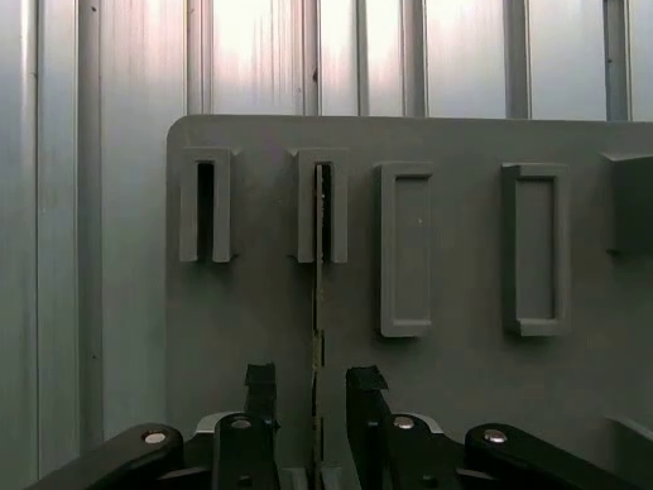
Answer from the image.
What does the box-shaped bracket seen at (x=536, y=238) measure lengthwise? Roughly is fine.
Answer: 6 centimeters
